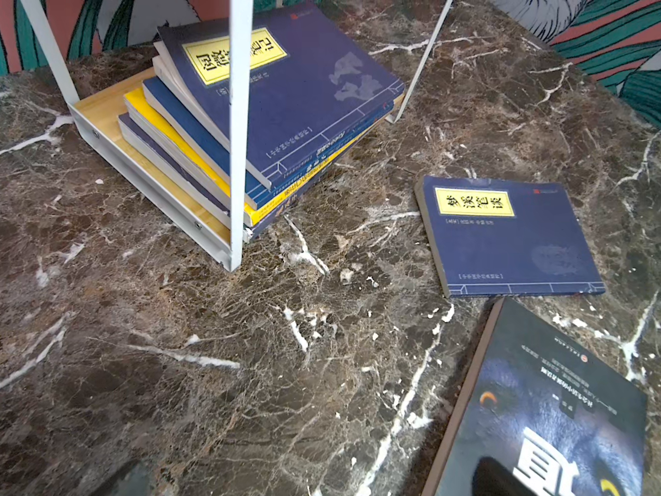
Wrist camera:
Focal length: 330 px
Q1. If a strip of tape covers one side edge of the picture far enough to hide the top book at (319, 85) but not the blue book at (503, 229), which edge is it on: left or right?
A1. Left.

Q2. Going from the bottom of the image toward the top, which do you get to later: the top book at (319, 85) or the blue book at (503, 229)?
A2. The top book.

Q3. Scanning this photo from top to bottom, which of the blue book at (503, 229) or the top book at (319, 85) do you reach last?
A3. The blue book.

